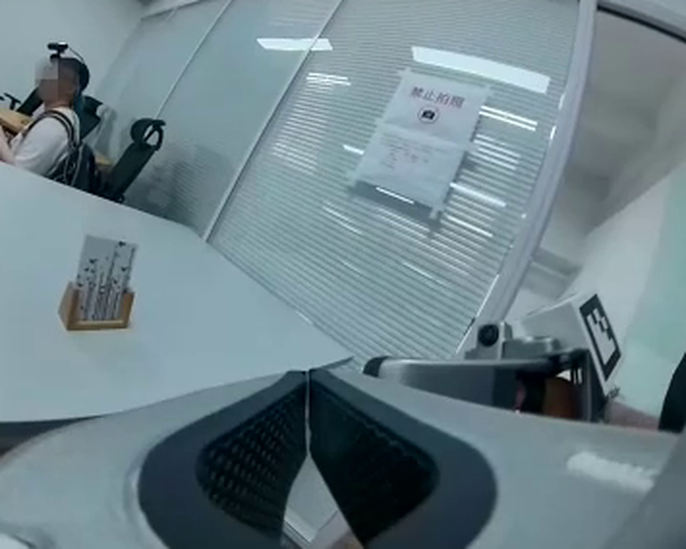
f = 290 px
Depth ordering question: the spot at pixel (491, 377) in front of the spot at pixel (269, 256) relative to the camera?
Yes.

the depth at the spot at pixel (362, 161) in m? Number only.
1.00

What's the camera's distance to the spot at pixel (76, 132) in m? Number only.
0.91

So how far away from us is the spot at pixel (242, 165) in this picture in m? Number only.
1.22

